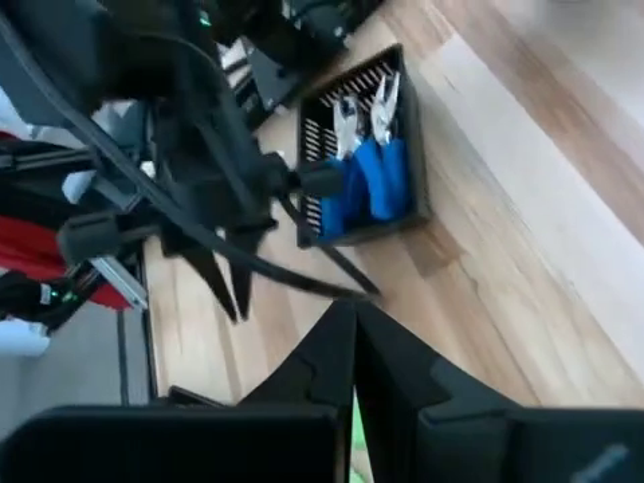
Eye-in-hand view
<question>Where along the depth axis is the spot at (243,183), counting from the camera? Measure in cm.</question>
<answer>22.2 cm</answer>
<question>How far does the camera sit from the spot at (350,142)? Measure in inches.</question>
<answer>15.2 in</answer>
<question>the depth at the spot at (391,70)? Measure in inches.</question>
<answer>14.9 in</answer>
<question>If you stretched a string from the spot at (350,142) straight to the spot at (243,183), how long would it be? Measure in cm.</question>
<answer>18.5 cm</answer>
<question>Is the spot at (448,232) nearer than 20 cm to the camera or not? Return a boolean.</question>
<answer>false</answer>
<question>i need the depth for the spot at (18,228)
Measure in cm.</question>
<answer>106.6 cm</answer>
